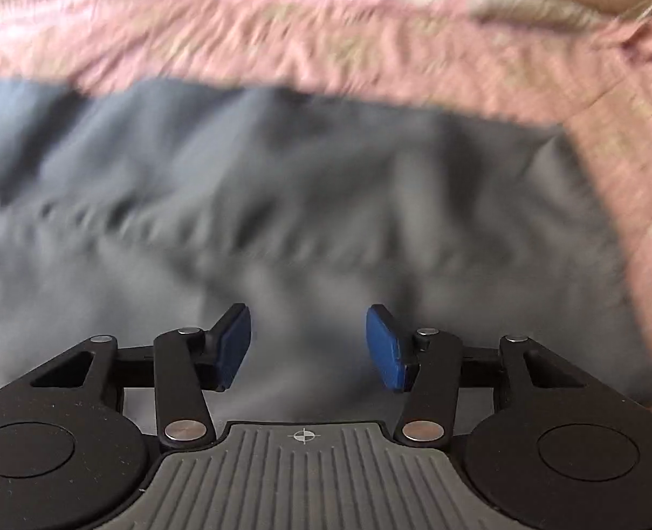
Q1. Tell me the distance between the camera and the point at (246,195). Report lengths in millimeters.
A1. 214 mm

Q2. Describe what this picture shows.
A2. A black gripper with blue fingertips is held over a dark grey piece of fabric lying on a pink patterned cloth.

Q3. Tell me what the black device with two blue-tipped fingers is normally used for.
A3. Gripping and picking up objects

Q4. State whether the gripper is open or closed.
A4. Open

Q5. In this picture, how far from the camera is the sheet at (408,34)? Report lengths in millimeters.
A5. 353 mm

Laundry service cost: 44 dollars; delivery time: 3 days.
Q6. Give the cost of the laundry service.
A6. 44 dollars

